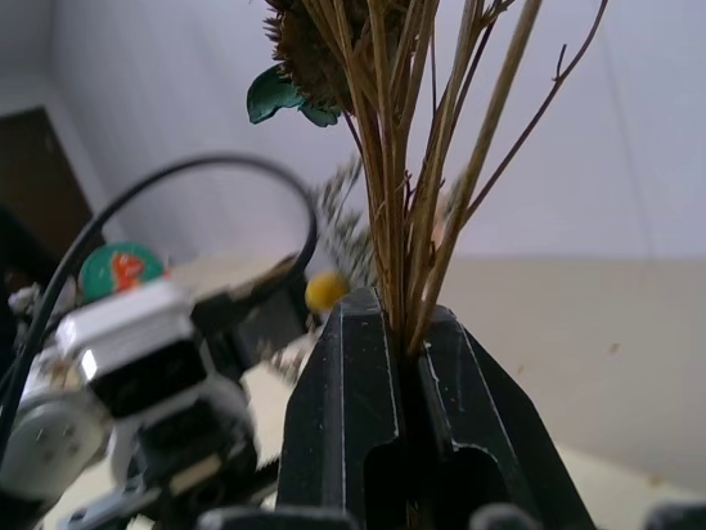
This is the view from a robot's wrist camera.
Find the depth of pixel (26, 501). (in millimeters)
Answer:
About 256 mm.
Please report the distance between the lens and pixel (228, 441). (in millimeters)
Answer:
About 202 mm.
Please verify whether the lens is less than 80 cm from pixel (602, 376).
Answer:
Yes.
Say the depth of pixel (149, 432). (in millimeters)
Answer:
About 195 mm.
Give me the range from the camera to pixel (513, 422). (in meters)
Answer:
About 0.065 m.
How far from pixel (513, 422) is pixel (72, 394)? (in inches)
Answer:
About 10.0 in.
